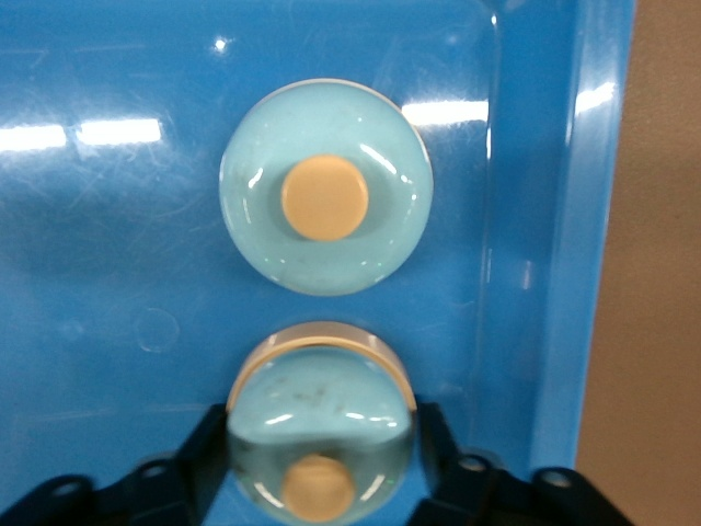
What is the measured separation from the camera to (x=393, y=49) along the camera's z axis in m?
0.130

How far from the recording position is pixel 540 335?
0.122 m

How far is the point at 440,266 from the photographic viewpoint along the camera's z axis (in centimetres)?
14.4

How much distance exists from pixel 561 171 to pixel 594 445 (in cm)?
11.5

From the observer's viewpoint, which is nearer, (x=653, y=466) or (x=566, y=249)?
(x=566, y=249)

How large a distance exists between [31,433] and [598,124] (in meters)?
0.212

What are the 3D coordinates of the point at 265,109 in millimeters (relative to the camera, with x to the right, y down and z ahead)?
(-22, -40, 108)

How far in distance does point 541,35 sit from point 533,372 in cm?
9.5

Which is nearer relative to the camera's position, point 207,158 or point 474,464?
point 474,464

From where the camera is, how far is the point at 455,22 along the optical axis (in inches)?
5.06

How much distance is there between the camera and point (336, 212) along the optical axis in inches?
3.81

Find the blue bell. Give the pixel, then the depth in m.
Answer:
[320, 406], 0.116 m

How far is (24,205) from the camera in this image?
0.137 metres

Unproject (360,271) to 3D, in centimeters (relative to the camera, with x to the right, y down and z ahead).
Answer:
(0.2, 0.2, 11.2)

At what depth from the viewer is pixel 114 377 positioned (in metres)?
0.151

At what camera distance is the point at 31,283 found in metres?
0.142

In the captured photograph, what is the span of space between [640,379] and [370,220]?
12.9 centimetres

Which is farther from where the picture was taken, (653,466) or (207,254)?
(653,466)
